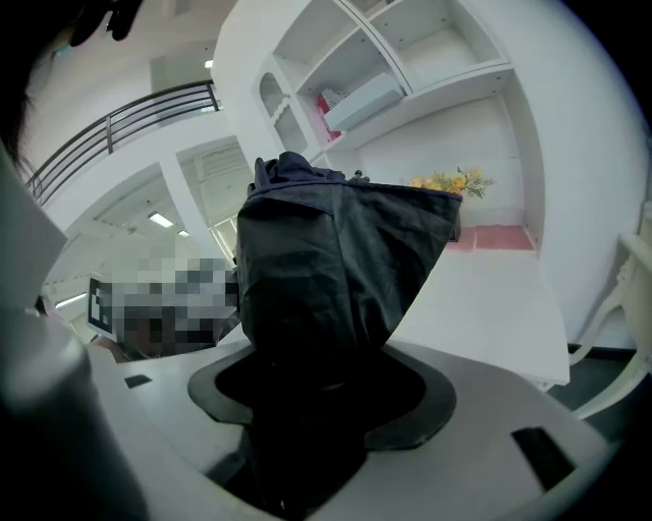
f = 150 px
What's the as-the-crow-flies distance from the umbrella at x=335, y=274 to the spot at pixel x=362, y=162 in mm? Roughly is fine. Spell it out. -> eight hundred forty-eight millimetres
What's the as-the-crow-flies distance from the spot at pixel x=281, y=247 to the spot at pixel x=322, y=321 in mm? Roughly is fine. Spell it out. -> forty-four millimetres
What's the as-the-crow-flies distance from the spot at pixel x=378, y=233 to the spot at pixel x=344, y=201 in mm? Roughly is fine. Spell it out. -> twenty-six millimetres
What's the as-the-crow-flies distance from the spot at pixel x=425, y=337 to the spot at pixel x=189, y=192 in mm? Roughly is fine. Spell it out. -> two thousand one hundred eleven millimetres
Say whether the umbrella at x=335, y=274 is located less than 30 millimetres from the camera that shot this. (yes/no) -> no
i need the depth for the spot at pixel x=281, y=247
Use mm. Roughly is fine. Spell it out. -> seventy-nine millimetres
